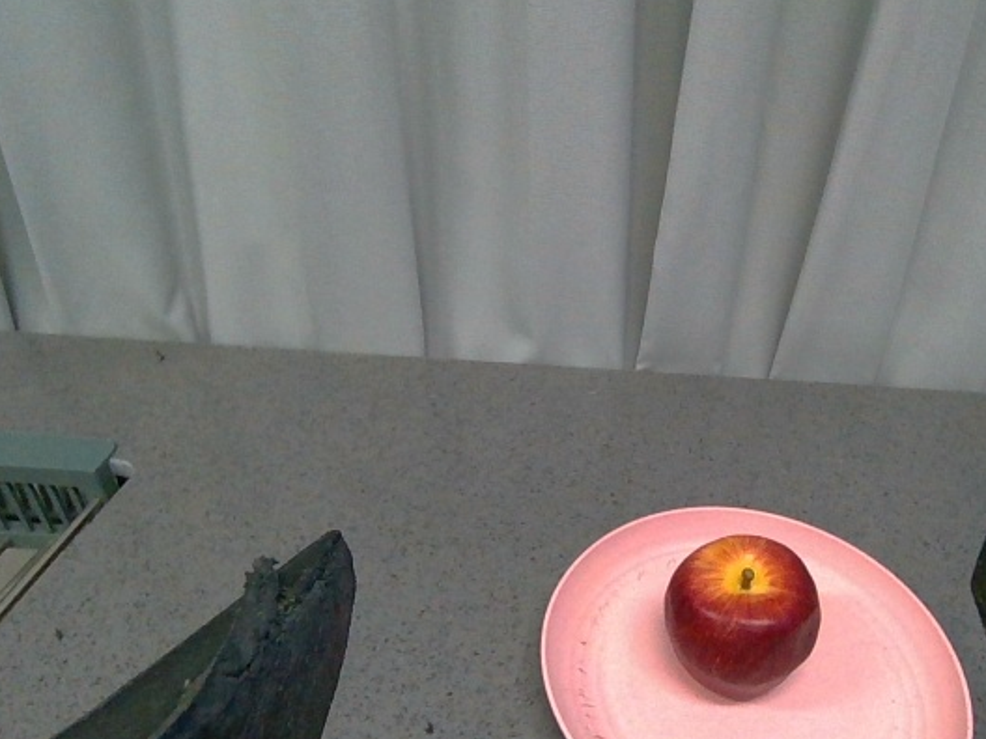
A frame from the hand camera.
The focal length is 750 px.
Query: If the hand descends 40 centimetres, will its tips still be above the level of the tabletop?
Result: No
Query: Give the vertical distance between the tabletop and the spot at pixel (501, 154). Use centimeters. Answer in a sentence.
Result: It's 19.7 centimetres up.
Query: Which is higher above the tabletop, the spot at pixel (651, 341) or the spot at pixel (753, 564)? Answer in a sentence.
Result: The spot at pixel (753, 564) is higher.
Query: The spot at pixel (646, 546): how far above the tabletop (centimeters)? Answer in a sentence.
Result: It's 2.4 centimetres up.
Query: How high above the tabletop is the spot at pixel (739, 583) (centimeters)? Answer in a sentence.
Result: It's 7.6 centimetres up.
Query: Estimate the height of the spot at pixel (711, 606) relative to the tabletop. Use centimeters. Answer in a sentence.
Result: Its height is 7.2 centimetres.
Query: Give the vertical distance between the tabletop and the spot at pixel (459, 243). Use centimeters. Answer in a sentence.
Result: Its height is 11.8 centimetres.
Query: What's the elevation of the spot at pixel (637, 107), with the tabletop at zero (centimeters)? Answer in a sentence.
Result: Its height is 23.7 centimetres.
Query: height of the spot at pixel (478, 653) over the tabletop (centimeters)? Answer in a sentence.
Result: It's 0.0 centimetres up.
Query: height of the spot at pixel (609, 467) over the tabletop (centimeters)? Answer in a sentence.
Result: Its height is 0.0 centimetres.
